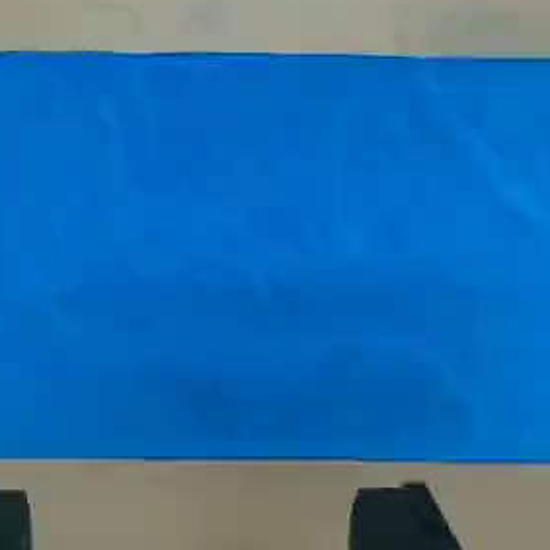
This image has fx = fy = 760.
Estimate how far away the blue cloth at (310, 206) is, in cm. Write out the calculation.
Physical size ≈ 33.9 cm
Edge pixels: (309, 457), (312, 57)
Size in pixels = √((312 - 309)² + (457 - 57)²) = 400 px
Distance from the camera = focal length · physical size / size in pixels = 760 · 33.9 / 400 = 64.4 cm
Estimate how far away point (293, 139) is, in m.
0.61
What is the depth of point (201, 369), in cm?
64.5
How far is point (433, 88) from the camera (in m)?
0.61
